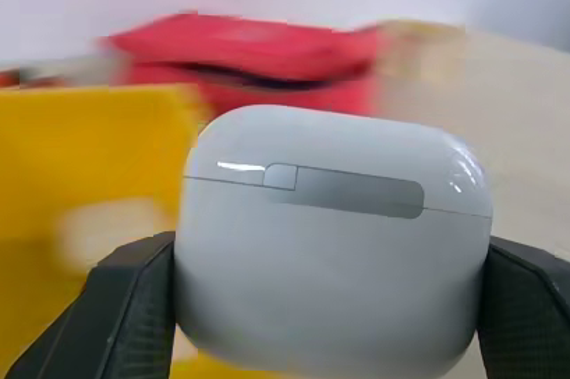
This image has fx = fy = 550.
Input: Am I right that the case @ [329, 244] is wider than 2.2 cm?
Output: Yes.
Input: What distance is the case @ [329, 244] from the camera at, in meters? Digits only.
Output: 0.086
